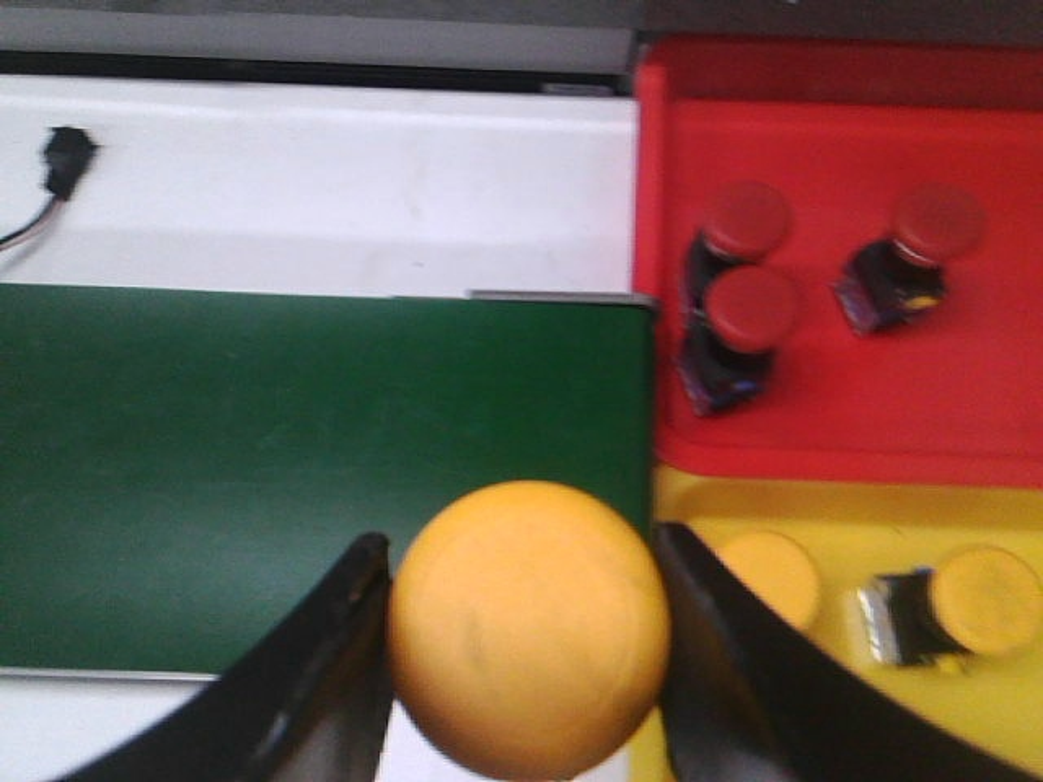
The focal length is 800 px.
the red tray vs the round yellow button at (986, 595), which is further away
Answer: the red tray
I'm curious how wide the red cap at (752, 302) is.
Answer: 34 mm
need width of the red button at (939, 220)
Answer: 37 mm
